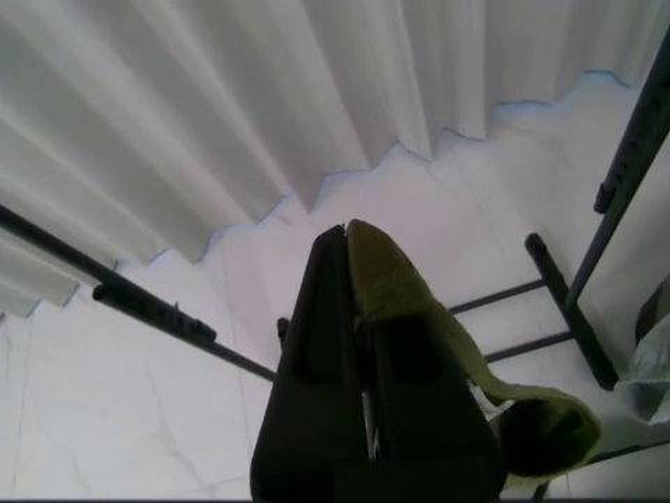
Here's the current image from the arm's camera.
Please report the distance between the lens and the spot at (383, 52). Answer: About 1.101 m.
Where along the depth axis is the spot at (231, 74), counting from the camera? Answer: 1.025 m from the camera.
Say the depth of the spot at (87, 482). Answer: I'd estimate 1.274 m.
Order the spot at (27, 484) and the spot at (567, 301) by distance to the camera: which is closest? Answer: The spot at (567, 301) is nearer.
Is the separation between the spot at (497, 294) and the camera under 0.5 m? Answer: no
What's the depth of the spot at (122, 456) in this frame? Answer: I'd say 1.282 m.
